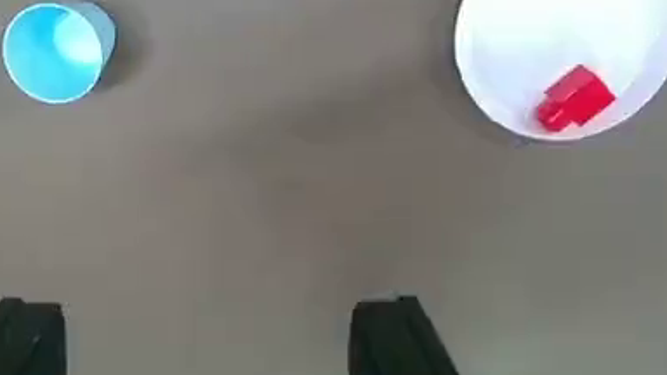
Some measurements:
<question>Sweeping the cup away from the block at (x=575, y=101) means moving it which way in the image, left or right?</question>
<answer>Left</answer>
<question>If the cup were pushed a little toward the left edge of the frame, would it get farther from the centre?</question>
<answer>Yes</answer>
